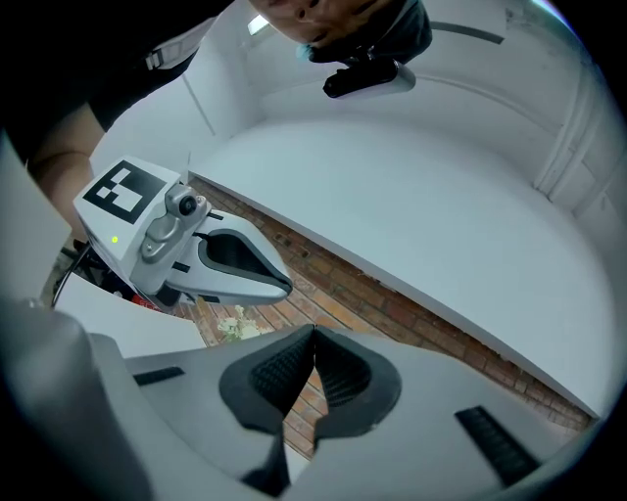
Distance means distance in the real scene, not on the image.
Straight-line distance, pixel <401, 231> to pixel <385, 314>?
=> ~29.4 centimetres
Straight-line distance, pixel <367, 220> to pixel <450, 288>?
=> ~34.5 centimetres
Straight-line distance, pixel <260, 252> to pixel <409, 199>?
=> ~61.6 centimetres
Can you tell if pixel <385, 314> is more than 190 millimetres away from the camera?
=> Yes
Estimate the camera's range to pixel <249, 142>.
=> ~138.9 centimetres
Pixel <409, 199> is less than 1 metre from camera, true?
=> Yes
